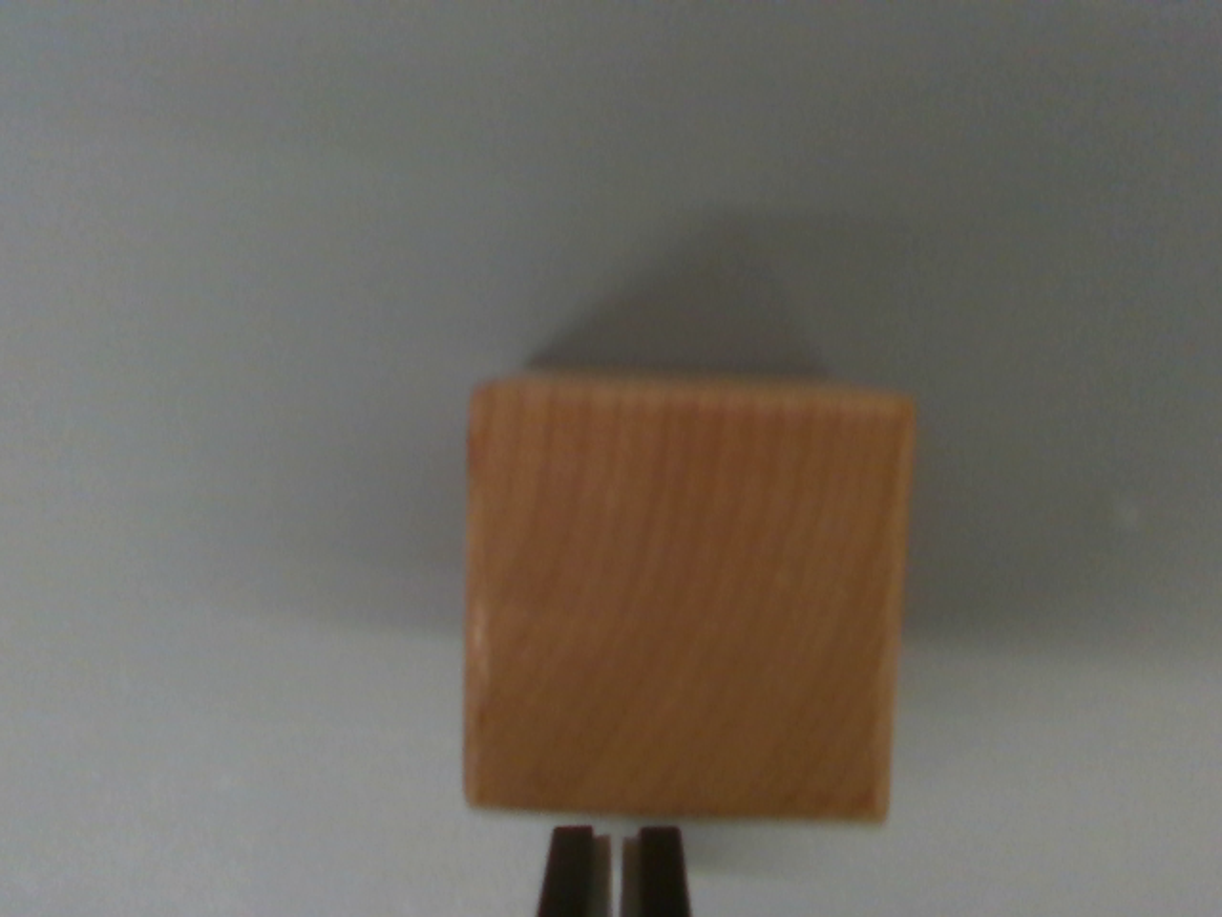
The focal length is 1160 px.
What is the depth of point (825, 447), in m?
0.11
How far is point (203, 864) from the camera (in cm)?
16.3
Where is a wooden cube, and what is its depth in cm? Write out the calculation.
Location: (684, 543)
Edge pixels: (679, 815), (692, 376)
Size in pixels = sqrt((692 - 679)^2 + (815 - 376)^2) = 439 px
True size: about 4.4 cm
Distance = focal length * true size / size in pixels = 1160 * 4.4 / 439 = 11.6 cm
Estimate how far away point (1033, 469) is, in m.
0.16
